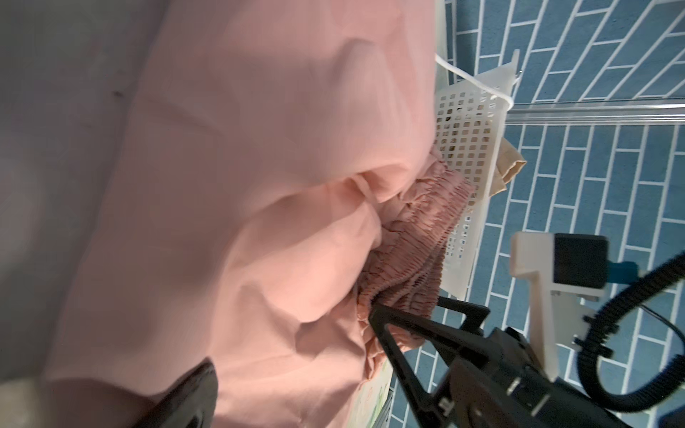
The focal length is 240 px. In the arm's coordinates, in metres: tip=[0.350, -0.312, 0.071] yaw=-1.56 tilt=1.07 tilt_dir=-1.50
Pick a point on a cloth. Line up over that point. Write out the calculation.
Cloth: at (510, 159)
Going straight down, the gripper lands at: (255, 332)
Gap right in the image ~ 0.340 m
Gap up in the image ~ 0.041 m
Image right, in the arm's axes = (cos(yaw), sin(yaw)) = (cos(-1.56), sin(-1.56)) = (0.011, -1.000)
Image up, in the arm's axes = (-sin(yaw), cos(yaw)) = (1.000, 0.011)
Move = gap right * image right + gap up * image up = 0.340 * (0.011, -1.000) + 0.041 * (1.000, 0.011) = (0.045, -0.340) m
Goal = tip + move = (0.350, -0.312) + (0.045, -0.340) = (0.395, -0.652) m
Distance to move = sqrt(0.045**2 + (-0.340)**2) = 0.343 m
Lined up before the move (within 0.02 m)? 0.343 >= 0.02, so no
